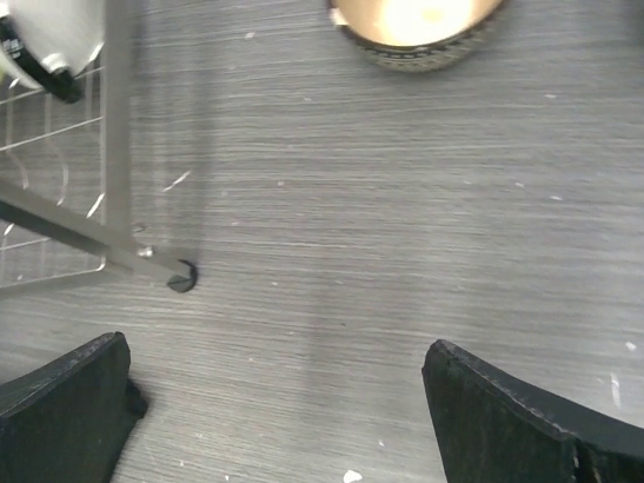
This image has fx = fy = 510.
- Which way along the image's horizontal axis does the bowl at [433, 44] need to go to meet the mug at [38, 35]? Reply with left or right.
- Left
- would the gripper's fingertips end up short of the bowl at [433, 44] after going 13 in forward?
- No
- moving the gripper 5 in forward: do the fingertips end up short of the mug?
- Yes
